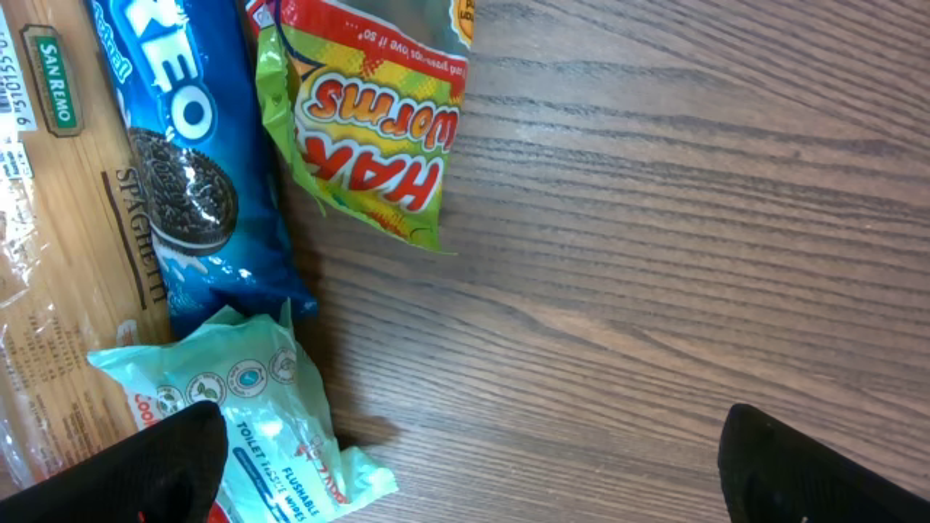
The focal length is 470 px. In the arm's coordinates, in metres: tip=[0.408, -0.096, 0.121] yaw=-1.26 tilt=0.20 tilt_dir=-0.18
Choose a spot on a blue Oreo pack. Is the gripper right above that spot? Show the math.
Blue Oreo pack: pixel (172, 44)
Spot straight below the gripper: (438, 259)
Offset right in the picture ≈ -0.088 m
Offset up in the picture ≈ 0.084 m
Picture right, in the arm's axes = (cos(yaw), sin(yaw)) = (cos(-1.26), sin(-1.26)) = (0.306, -0.952)
Picture up, in the arm's axes = (-sin(yaw), cos(yaw)) = (0.952, 0.306)
Move = offset right * picture right + offset up * picture up = -0.088 * (0.306, -0.952) + 0.084 * (0.952, 0.306) = (0.053, 0.109) m
New position = tip + move = (0.408, -0.096) + (0.053, 0.109) = (0.461, 0.013) m
Distance to move = sqrt(0.053^2 + 0.109^2) = 0.121 m
Lined up (within 0.02 m)? 0.121 >= 0.02, so no
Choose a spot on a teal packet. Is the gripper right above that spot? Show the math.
Teal packet: pixel (240, 365)
Spot straight below the gripper: (438, 259)
Offset right in the picture ≈ -0.077 m
Offset up in the picture ≈ -0.029 m
Picture right, in the arm's axes = (cos(yaw), sin(yaw)) = (cos(-1.26), sin(-1.26)) = (0.306, -0.952)
Picture up, in the arm's axes = (-sin(yaw), cos(yaw)) = (0.952, 0.306)
Move = offset right * picture right + offset up * picture up = -0.077 * (0.306, -0.952) + (-0.029) * (0.952, 0.306) = (-0.051, 0.064) m
New position = tip + move = (0.408, -0.096) + (-0.051, 0.064) = (0.357, -0.032) m
Distance to move = sqrt((-0.051)^2 + 0.064^2) = 0.082 m
Lined up (within 0.02 m)? 0.082 >= 0.02, so no
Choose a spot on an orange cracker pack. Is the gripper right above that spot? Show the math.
Orange cracker pack: pixel (364, 63)
Spot straight below the gripper: (438, 259)
Offset right in the picture ≈ -0.023 m
Offset up in the picture ≈ 0.076 m
Picture right, in the arm's axes = (cos(yaw), sin(yaw)) = (cos(-1.26), sin(-1.26)) = (0.306, -0.952)
Picture up, in the arm's axes = (-sin(yaw), cos(yaw)) = (0.952, 0.306)
Move = offset right * picture right + offset up * picture up = -0.023 * (0.306, -0.952) + 0.076 * (0.952, 0.306) = (0.065, 0.045) m
New position = tip + move = (0.408, -0.096) + (0.065, 0.045) = (0.473, -0.051) m
Distance to move = sqrt(0.065^2 + 0.045^2) = 0.079 m
Lined up (within 0.02 m)? 0.079 >= 0.02, so no
